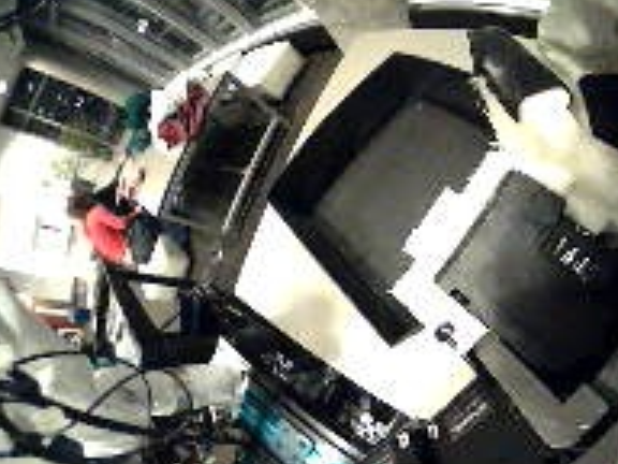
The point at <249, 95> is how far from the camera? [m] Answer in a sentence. The camera sees the point at <249, 95> at a depth of 1.491 m.
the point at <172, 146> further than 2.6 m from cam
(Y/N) N
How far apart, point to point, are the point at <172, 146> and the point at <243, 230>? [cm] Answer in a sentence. Going straight from the point at <172, 146> to the point at <243, 230> covers 76.0 cm.
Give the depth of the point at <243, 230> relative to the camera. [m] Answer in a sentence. In camera coordinates, the point at <243, 230> has a depth of 1.800 m.
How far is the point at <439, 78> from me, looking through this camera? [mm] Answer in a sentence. The estimated depth of the point at <439, 78> from the camera is 383 mm.
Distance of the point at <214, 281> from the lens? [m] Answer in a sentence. Looking through the camera, the point at <214, 281> is about 1.844 m away.
